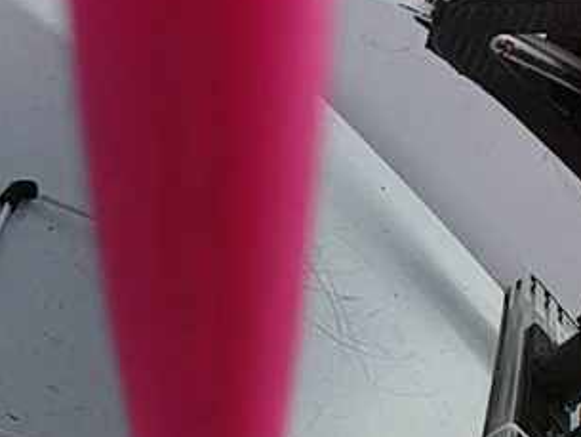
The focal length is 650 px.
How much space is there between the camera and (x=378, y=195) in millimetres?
674

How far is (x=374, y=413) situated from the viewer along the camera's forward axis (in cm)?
42.6

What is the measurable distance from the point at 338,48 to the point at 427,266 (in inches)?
11.52

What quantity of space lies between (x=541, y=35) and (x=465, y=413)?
401mm

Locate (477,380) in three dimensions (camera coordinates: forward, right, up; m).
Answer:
(0.556, 0.169, -0.143)

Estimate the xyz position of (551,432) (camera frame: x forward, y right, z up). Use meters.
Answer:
(0.546, 0.244, -0.193)

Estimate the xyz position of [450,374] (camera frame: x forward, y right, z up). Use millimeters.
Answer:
(528, 137, -131)

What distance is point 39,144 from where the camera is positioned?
1.279 feet

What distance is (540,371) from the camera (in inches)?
23.81

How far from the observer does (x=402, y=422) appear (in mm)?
438

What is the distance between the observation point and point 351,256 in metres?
0.55

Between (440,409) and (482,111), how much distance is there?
1.250ft

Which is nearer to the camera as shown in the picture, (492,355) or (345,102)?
(492,355)

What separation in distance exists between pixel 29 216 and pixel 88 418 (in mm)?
124

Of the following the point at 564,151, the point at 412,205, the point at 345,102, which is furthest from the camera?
the point at 345,102

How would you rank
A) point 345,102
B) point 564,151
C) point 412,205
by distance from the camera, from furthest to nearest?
point 345,102
point 412,205
point 564,151

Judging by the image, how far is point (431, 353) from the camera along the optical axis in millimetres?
529

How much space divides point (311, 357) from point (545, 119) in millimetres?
279

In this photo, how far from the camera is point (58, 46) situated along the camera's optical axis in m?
0.48

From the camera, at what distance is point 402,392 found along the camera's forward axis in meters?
0.47
